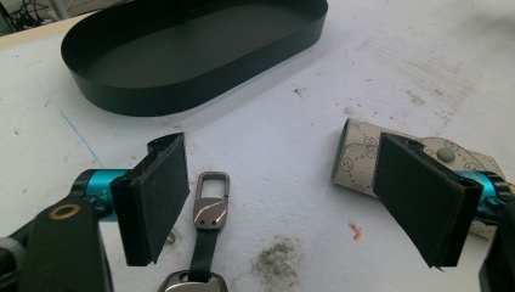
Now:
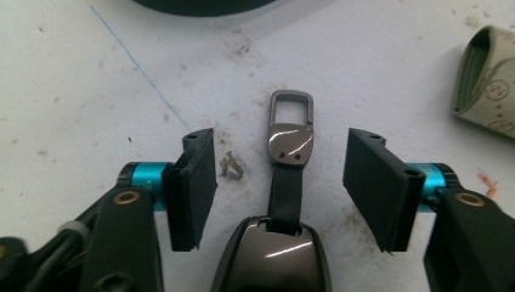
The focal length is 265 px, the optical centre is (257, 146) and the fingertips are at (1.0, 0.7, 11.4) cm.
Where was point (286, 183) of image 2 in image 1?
[204, 243]
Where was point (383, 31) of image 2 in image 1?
[286, 120]
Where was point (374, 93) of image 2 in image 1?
[277, 168]
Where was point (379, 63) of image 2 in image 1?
[282, 145]
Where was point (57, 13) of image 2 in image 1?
[32, 118]
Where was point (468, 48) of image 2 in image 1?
[343, 130]
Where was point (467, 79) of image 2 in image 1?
[339, 154]
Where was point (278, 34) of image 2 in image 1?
[208, 127]
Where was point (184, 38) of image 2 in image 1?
[135, 134]
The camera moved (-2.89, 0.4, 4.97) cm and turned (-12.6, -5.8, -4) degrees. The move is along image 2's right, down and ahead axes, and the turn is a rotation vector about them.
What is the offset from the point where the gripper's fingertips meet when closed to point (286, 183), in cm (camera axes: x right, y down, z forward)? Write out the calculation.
Same point in image 1: (204, 243)
Lens distortion: small
Corrected for the turn = (204, 243) rotated by (12.6, 5.8, 4) degrees = (229, 177)
Disparity in x = 229 - 286 = -57 px
Pixels from centre = 229 - 257 = -28 px
Depth = (focal length * move right - pixels from centre * move ahead) / disparity = (265 * (-2.89) - (-28) * 4.97) / (-57) = (-765.85 - (-139.16)) / (-57) = -626.69 / (-57) = 11.0 cm
Right of the camera = (x - centre x) * depth / focal length = (286 - 257) * 11.0 / 265 = 1.2 cm
Down from the camera = (y - centre y) * depth / focal length = (183 - 146) * 11.0 / 265 = 1.5 cm
From the fingertips = (right, down, depth) - fingertips = (1.2, 1.5, 11.0) - (1.0, 0.7, 11.4) = (0.2, 0.8, -0.4) cm
Between the fingers? yes
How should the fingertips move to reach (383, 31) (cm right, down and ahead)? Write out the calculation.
Same point in image 1: (286, 120)
Lens distortion: small
Corrected for the turn = (286, 120) rotated by (12.6, 5.8, 4) degrees = (320, 61)
Disparity in x = 320 - 383 = -63 px
Pixels from centre = 320 - 257 = 63 px
Depth = (focal length * move right - pixels from centre * move ahead) / disparity = (265 * (-2.89) - 63 * 4.97) / (-63) = (-765.85 - 313.11) / (-63) = -1078.96 / (-63) = 17.1 cm
Right of the camera = (x - centre x) * depth / focal length = (383 - 257) * 17.1 / 265 = 8.1 cm
Down from the camera = (y - centre y) * depth / focal length = (31 - 146) * 17.1 / 265 = -7.4 cm
From the fingertips = (right, down, depth) - fingertips = (8.1, -7.4, 17.1) - (1.0, 0.7, 11.4) = (7.1, -8.1, 5.7) cm
Between the fingers? no
